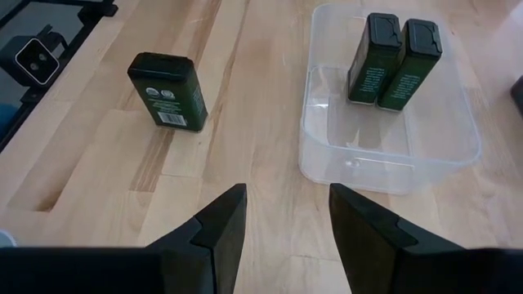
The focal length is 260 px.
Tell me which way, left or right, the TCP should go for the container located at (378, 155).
right
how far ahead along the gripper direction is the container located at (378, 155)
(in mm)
98
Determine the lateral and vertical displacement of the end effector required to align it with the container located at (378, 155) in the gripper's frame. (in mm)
right by 81 / down by 24
